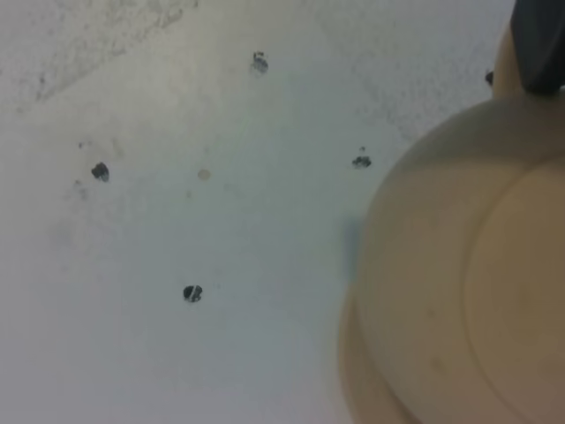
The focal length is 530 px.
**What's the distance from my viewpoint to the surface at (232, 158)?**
212 mm

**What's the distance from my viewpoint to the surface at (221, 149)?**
212 mm

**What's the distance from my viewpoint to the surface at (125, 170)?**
213 mm

